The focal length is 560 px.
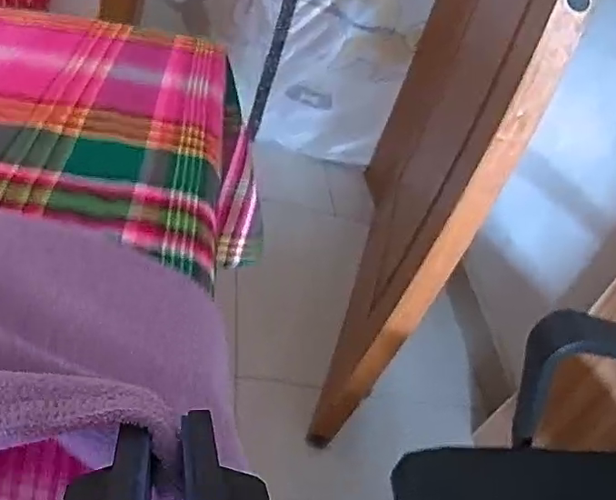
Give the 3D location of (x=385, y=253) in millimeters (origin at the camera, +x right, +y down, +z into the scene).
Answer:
(152, 5, 1085)

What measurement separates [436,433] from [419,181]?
506 mm

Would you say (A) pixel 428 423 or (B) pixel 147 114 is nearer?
(B) pixel 147 114

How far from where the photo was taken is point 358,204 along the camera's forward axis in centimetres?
165.7

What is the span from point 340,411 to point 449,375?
424 mm

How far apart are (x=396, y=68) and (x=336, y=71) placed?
0.183 m

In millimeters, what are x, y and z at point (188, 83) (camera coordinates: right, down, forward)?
(-71, -105, 333)

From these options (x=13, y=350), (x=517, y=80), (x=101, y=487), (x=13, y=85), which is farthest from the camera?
(x=517, y=80)

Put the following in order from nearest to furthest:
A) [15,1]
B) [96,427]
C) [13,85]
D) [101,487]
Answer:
[101,487] < [96,427] < [13,85] < [15,1]

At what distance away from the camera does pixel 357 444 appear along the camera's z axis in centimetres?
102.3

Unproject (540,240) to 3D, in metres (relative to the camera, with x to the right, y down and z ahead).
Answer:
(0.523, -0.026, 1.177)

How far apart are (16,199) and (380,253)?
1.003 metres

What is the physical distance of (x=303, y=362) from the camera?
3.708 ft

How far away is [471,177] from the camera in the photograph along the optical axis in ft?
2.128

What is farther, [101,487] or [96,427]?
[96,427]

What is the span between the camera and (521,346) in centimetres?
115.9

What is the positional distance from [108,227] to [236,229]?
1.052 feet

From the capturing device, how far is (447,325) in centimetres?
137.5

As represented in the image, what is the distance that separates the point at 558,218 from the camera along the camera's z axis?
112.5cm

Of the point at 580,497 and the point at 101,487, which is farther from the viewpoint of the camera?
the point at 580,497

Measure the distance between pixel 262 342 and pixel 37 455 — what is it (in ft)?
3.336

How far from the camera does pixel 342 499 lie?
36.30 inches

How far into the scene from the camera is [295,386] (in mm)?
1079
